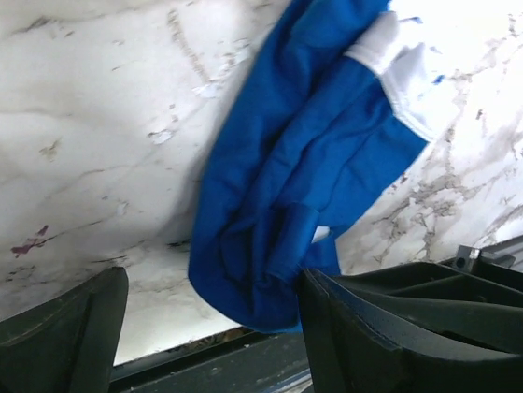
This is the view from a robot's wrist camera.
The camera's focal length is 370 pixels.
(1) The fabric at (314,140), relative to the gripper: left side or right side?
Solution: right
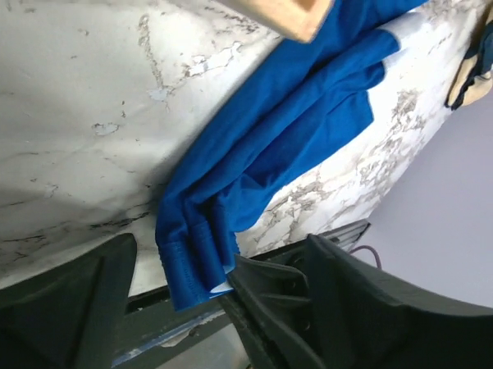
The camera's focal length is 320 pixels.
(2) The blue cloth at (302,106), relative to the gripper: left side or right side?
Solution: right
